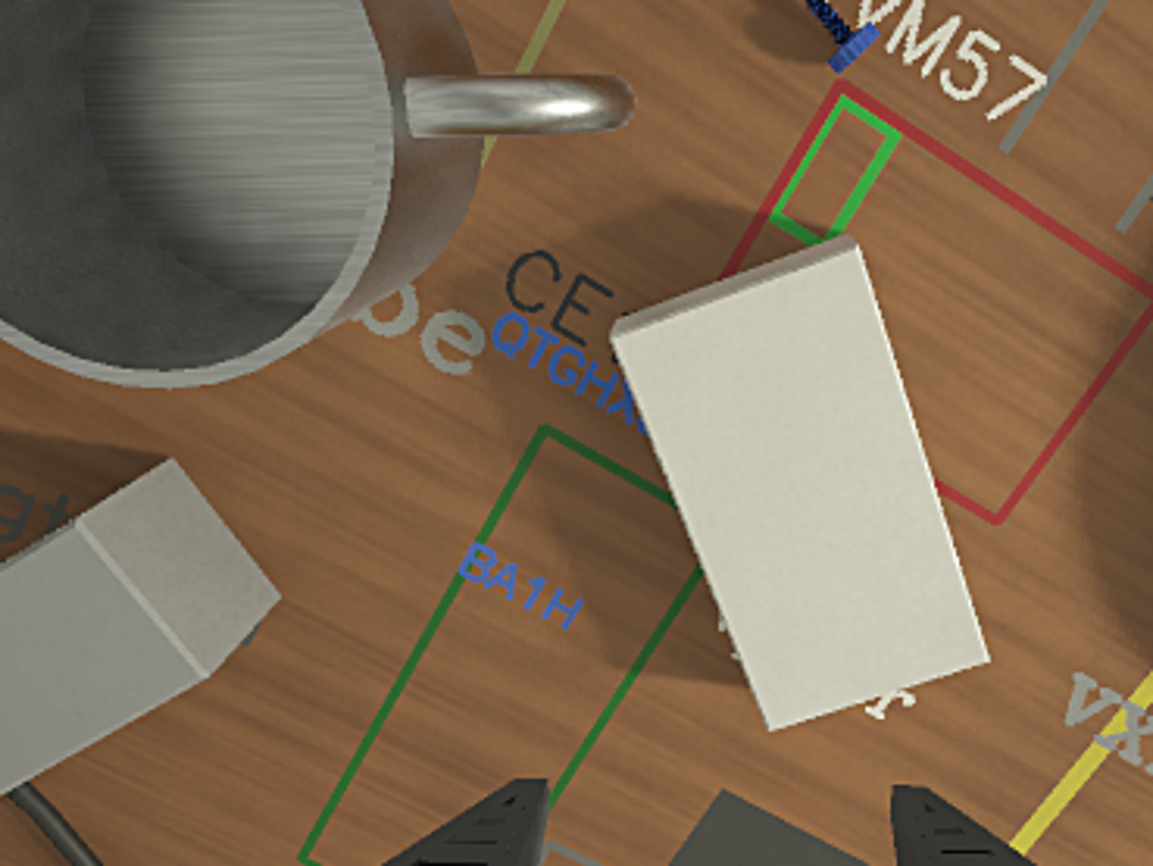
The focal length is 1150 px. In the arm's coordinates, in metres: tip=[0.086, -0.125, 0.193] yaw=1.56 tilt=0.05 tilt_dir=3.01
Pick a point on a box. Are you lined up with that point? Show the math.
Box: pixel (801, 483)
Going straight down, the gripper lands at: (723, 479)
Offset right in the image ≈ 0.018 m
Offset up in the image ≈ -0.001 m
Image right, in the arm's axes = (cos(yaw), sin(yaw)) = (cos(1.56), sin(1.56)) = (0.011, 1.000)
Image up, in the arm's axes = (-sin(yaw), cos(yaw)) = (-1.000, 0.011)
Move = offset right × image right + offset up × image up = 0.018 × (0.011, 1.000) + (-0.001) × (-1.000, 0.011) = (0.001, 0.018) m
Target = tip + move = (0.086, -0.125) + (0.001, 0.018) = (0.087, -0.107) m
Distance to move = √(0.001² + 0.018²) = 0.018 m
Lined up (within 0.02 m)? 0.018 < 0.02, so yes
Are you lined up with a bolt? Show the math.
Bolt: pixel (826, 14)
Going straight down, the gripper lands at: (723, 479)
Offset right in the image ≈ 0.020 m
Offset up in the image ≈ 0.098 m
Image right, in the arm's axes = (cos(yaw), sin(yaw)) = (cos(1.56), sin(1.56)) = (0.011, 1.000)
Image up, in the arm's axes = (-sin(yaw), cos(yaw)) = (-1.000, 0.011)
Move = offset right × image right + offset up × image up = 0.020 × (0.011, 1.000) + 0.098 × (-1.000, 0.011) = (-0.098, 0.021) m
Target = tip + move = (0.086, -0.125) + (-0.098, 0.021) = (-0.012, -0.104) m
Distance to move = √((-0.098)² + 0.021²) = 0.100 m
Lined up (within 0.02 m)? 0.100 ≥ 0.02, so no
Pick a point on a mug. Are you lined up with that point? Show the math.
Mug: pixel (204, 148)
Going straight down, the gripper lands at: (723, 479)
Offset right in the image ≈ -0.116 m
Offset up in the image ≈ 0.069 m
Image right, in the arm's axes = (cos(yaw), sin(yaw)) = (cos(1.56), sin(1.56)) = (0.011, 1.000)
Image up, in the arm's axes = (-sin(yaw), cos(yaw)) = (-1.000, 0.011)
Move = offset right × image right + offset up × image up = -0.116 × (0.011, 1.000) + 0.069 × (-1.000, 0.011) = (-0.070, -0.115) m
Target = tip + move = (0.086, -0.125) + (-0.070, -0.115) = (0.016, -0.240) m
Distance to move = √((-0.070)² + (-0.115)²) = 0.135 m
Lined up (within 0.02 m)? 0.135 ≥ 0.02, so no
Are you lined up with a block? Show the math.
Block: pixel (82, 636)
Going straight down, the gripper lands at: (723, 479)
Offset right in the image ≈ -0.139 m
Offset up in the image ≈ -0.030 m
Image right, in the arm's axes = (cos(yaw), sin(yaw)) = (cos(1.56), sin(1.56)) = (0.011, 1.000)
Image up, in the arm's axes = (-sin(yaw), cos(yaw)) = (-1.000, 0.011)
Move = offset right × image right + offset up × image up = -0.139 × (0.011, 1.000) + (-0.030) × (-1.000, 0.011) = (0.028, -0.139) m
Target = tip + move = (0.086, -0.125) + (0.028, -0.139) = (0.114, -0.264) m
Distance to move = √(0.028² + (-0.139)²) = 0.142 m
Lined up (within 0.02 m)? 0.142 ≥ 0.02, so no
